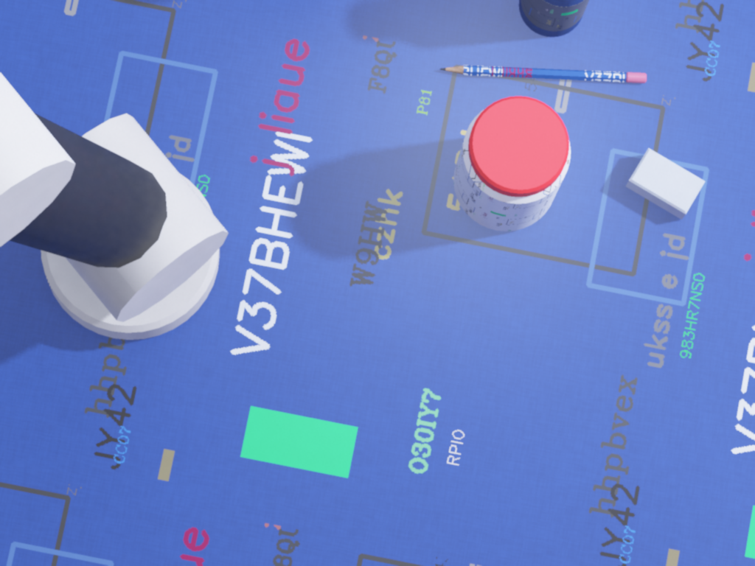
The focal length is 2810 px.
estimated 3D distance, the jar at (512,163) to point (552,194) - 0.05 m.
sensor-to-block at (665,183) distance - 1.94 m.
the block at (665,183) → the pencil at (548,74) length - 0.11 m.
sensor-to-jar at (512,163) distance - 1.84 m.
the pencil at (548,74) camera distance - 1.97 m.
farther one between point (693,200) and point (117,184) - Point (693,200).
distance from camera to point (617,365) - 1.93 m.
